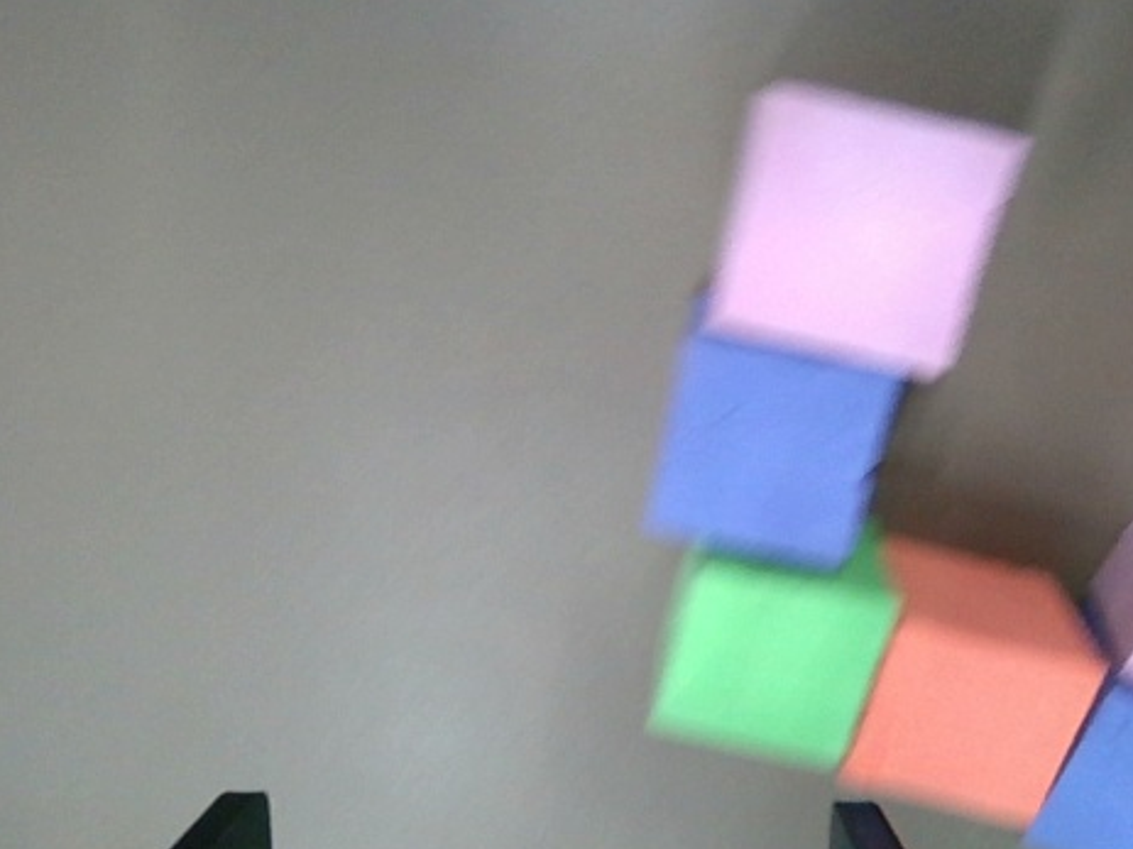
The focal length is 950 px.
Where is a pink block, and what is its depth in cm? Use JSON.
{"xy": [867, 201], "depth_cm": 23.5}
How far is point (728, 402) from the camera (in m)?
0.256
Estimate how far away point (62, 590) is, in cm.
38.1
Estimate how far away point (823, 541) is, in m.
0.269
